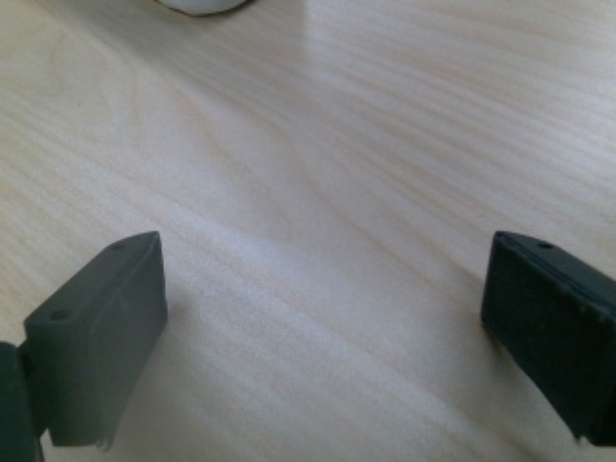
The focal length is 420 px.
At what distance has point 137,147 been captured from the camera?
128 mm

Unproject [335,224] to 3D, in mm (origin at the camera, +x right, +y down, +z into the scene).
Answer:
(8, -2, 118)

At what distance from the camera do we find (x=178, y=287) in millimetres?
107

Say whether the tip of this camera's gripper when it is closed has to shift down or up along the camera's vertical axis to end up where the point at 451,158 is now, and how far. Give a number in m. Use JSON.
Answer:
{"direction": "up", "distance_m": 0.028}

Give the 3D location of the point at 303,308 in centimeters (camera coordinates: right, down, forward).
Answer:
(-0.1, 2.0, 10.6)

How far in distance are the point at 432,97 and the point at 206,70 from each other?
0.256 ft

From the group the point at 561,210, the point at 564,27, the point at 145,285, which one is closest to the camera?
the point at 145,285

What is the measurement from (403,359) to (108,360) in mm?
66

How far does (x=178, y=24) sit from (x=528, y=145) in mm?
132

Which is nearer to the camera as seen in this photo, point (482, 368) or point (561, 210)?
point (482, 368)

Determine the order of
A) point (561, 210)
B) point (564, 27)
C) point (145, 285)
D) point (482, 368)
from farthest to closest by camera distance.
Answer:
point (564, 27), point (561, 210), point (482, 368), point (145, 285)

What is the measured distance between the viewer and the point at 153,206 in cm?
11.8

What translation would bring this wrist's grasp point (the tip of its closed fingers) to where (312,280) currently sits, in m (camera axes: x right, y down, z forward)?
(-0.002, 0.006, -0.003)

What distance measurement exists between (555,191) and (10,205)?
0.159 metres

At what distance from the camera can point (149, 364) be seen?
98 mm

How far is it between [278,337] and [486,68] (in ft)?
0.391

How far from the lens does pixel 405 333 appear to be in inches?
4.08

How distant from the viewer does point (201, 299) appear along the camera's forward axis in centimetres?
10.6

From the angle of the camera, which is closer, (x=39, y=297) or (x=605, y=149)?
(x=39, y=297)

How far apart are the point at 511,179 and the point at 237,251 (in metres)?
0.083

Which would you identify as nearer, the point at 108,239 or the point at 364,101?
the point at 108,239

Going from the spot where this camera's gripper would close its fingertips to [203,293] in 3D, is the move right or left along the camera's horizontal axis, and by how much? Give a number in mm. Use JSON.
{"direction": "left", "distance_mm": 30}

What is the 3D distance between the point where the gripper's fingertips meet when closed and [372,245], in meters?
0.014

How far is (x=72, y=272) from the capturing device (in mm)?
108

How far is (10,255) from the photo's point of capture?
4.30 inches

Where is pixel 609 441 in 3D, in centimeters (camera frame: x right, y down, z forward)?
(4.6, 3.2, 6.6)

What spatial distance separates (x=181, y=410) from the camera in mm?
93
